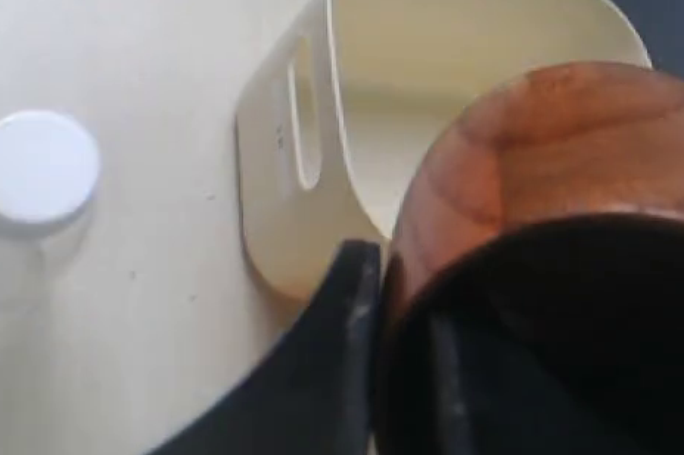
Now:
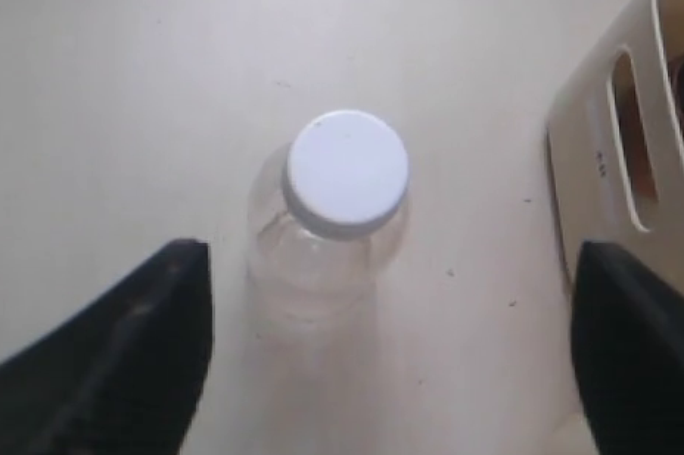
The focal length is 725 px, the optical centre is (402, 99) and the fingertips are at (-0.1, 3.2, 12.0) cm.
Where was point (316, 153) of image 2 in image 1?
[3, 154]
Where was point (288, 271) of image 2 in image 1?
out of view
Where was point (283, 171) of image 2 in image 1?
out of view
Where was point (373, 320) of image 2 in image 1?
[46, 330]
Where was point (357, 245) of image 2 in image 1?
[34, 253]
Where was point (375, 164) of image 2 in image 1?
[66, 162]
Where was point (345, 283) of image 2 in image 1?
[18, 294]
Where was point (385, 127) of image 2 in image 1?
[75, 127]
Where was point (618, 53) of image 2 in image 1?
[299, 40]
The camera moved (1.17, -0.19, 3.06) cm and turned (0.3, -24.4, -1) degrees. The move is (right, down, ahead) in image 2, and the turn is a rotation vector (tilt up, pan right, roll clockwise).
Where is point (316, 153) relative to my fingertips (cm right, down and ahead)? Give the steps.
Same point in image 1: (3, 154)
Lens distortion: too large to triangulate
Estimated depth ≈ 22.4 cm
Right of the camera = (x − centre x) × depth / focal length = (316 − 402) × 22.4 / 725 = -2.7 cm
Down from the camera = (y − centre y) × depth / focal length = (153 − 99) × 22.4 / 725 = 1.7 cm
Offset = (right, down, depth) − fingertips = (-2.7, 1.7, 22.4) − (-0.1, 3.2, 12.0) = (-2.6, -1.5, 10.4) cm
Would the fingertips close on that exact spot? no
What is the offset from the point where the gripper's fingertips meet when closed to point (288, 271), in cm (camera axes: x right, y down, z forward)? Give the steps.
Same point in image 1: out of view, so can't triangulate
Estimated depth ≈ 29.2 cm
Right of the camera = (x − centre x) × depth / focal length = (288 − 402) × 29.2 / 725 = -4.6 cm
Down from the camera = (y − centre y) × depth / focal length = (271 − 99) × 29.2 / 725 = 6.9 cm
Offset = (right, down, depth) − fingertips = (-4.6, 6.9, 29.2) − (-0.1, 3.2, 12.0) = (-4.5, 3.7, 17.2) cm
Would the fingertips close on that exact spot? no
